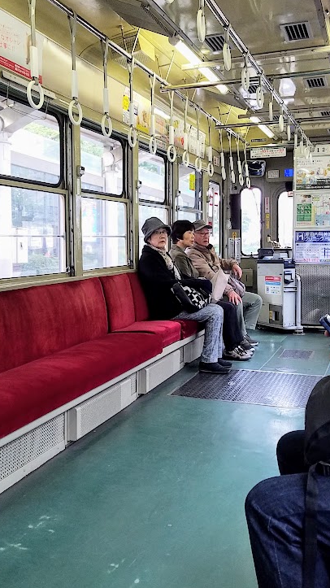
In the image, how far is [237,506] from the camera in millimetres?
2737

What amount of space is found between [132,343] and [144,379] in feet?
1.61

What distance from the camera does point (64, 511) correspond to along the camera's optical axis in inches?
105

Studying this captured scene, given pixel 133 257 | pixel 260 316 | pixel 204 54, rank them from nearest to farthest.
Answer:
pixel 204 54 → pixel 133 257 → pixel 260 316

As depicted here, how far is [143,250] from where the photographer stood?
5.59 metres

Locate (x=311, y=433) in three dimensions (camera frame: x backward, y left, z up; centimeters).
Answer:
(-158, -42, -40)

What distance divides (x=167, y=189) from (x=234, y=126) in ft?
4.75

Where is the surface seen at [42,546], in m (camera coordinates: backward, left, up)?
(-2.38, 0.52, -1.08)

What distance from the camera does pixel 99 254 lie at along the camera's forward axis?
527 cm

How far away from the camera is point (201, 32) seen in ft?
9.86

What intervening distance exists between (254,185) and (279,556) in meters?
8.66

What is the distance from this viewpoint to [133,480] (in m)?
3.02

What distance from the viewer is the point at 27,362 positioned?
3624 mm

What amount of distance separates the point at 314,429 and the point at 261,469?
167 centimetres

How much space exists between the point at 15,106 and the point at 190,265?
2.81 m

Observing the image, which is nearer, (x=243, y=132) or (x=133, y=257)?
(x=133, y=257)

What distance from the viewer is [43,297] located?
3.89 metres

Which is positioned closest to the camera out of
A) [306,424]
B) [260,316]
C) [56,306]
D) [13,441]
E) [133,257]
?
[306,424]

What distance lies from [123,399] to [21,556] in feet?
6.37

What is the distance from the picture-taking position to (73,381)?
325cm

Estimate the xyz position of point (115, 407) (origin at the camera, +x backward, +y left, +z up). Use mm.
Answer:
(-4055, 361, -833)

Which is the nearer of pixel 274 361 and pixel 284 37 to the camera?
pixel 284 37

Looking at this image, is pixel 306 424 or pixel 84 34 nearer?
pixel 306 424
